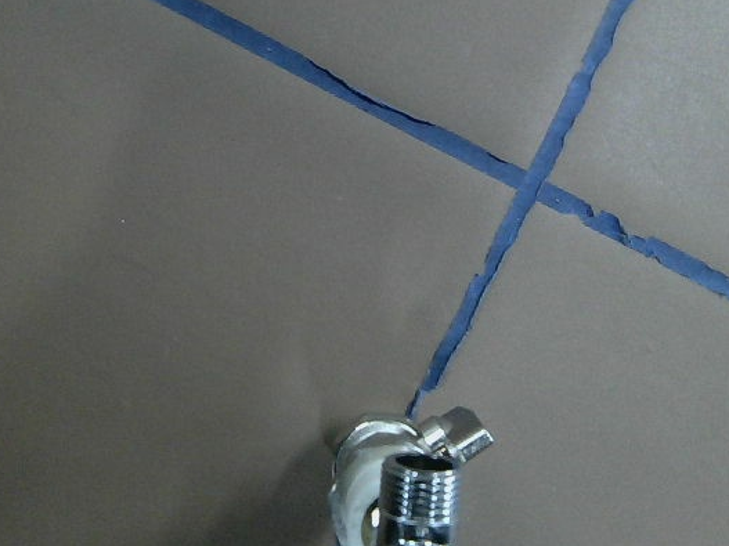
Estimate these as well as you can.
* **dist the pipe at (418, 492) to the surface at (285, 149):** 174 millimetres
* **Euclidean distance the surface at (462, 173) to the surface at (100, 72):** 171 millimetres
* **nearer to lens (the pipe at (418, 492) / the surface at (335, 239)):** the pipe at (418, 492)
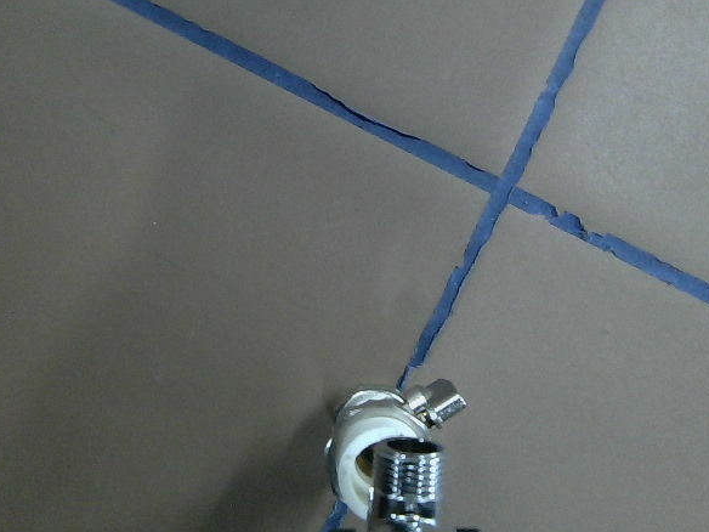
* **dist the chrome pipe at (408, 476) to the surface at (298, 383):** 137 millimetres
* **Euclidean distance the surface at (426, 111) to the surface at (454, 494):** 202 millimetres
* **nearer to lens (the surface at (591, 253) / the chrome pipe at (408, 476)):** the chrome pipe at (408, 476)
